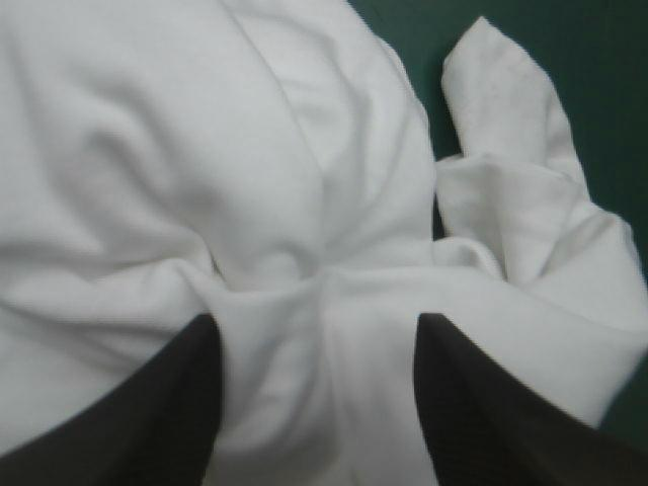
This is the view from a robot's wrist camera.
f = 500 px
The distance between the camera and the point at (475, 353) comes out to 9.6 centimetres.
Measured point to point, the point at (460, 459) and the point at (67, 449) are 6.4 centimetres apart.
From where the picture was taken, the point at (437, 25) is about 21.4 centimetres away.
Along the camera's viewing axis, the point at (458, 336) is 10.3 centimetres out.
